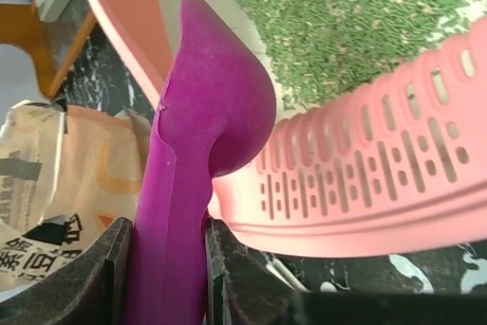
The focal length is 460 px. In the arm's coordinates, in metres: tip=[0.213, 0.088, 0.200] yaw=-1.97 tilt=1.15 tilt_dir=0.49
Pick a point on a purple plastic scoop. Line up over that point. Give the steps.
Purple plastic scoop: pixel (216, 113)
Spot straight below the gripper: (371, 183)
Offset right in the picture ≈ -0.016 m
Offset up in the picture ≈ 0.033 m
Picture right, in the arm's axes = (cos(yaw), sin(yaw)) = (cos(-1.97), sin(-1.97)) = (-0.389, -0.921)
Picture up, in the arm's axes = (-sin(yaw), cos(yaw)) = (0.921, -0.389)
Move = offset right × picture right + offset up × picture up = -0.016 × (-0.389, -0.921) + 0.033 × (0.921, -0.389) = (0.037, 0.002) m
Target = tip + move = (0.213, 0.088) + (0.037, 0.002) = (0.250, 0.090) m
Length of the move = √(0.037² + 0.002²) = 0.037 m
Already lined up (within 0.02 m)? 0.037 ≥ 0.02, so no
